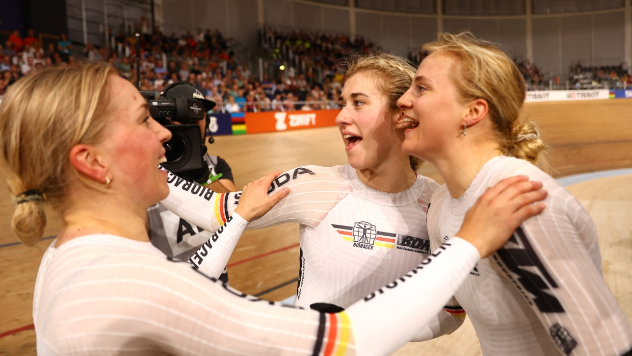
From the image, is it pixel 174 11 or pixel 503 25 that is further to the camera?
pixel 503 25

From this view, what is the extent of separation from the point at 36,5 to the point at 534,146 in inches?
641

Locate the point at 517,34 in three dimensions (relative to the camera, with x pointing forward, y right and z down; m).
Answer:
(27.19, 12.79, -9.07)

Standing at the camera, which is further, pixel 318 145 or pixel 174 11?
pixel 174 11

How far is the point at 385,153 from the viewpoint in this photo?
1.93 metres

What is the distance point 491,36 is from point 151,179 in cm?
2982

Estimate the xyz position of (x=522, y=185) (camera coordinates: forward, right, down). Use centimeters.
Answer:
(116, 56, 2)

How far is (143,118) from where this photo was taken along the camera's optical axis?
1170 millimetres

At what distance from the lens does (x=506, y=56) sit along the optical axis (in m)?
1.46

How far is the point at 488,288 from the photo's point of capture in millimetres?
1396

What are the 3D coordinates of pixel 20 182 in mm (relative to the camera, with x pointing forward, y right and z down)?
(1114, -770, 11)

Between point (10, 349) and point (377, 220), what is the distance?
9.70ft

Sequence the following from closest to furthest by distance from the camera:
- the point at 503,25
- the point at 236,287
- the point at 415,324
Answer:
the point at 415,324 → the point at 236,287 → the point at 503,25

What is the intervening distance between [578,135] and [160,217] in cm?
1402

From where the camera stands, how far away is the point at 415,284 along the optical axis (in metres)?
1.05

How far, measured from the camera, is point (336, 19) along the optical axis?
24.3 meters

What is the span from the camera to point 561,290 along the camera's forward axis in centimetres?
114

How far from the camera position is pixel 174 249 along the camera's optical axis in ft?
8.10

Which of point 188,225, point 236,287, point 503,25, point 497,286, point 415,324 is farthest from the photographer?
point 503,25

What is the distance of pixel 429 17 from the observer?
26.9m

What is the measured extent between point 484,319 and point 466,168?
515 mm

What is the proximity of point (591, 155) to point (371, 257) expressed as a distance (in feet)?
39.5

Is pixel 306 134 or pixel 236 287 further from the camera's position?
pixel 306 134
